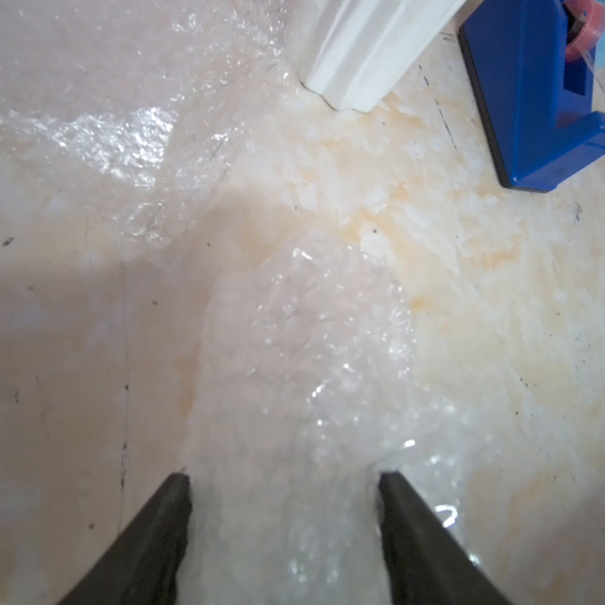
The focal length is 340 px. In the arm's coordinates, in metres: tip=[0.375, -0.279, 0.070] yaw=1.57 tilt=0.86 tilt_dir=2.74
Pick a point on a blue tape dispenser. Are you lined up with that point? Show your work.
Blue tape dispenser: pixel (538, 94)
Spot straight below the gripper: (231, 467)
Gap right in the picture ≈ 0.210 m
Gap up in the picture ≈ 0.227 m
Picture right, in the arm's axes = (cos(yaw), sin(yaw)) = (cos(1.57), sin(1.57)) = (0.001, 1.000)
Picture up, in the arm's axes = (-sin(yaw), cos(yaw)) = (-1.000, 0.001)
Move = gap right * picture right + gap up * picture up = 0.210 * (0.001, 1.000) + 0.227 * (-1.000, 0.001) = (-0.227, 0.210) m
Goal = tip + move = (0.375, -0.279) + (-0.227, 0.210) = (0.148, -0.069) m
Distance to move = sqrt((-0.227)^2 + 0.210^2) = 0.309 m
Lined up (within 0.02 m)? 0.309 >= 0.02, so no
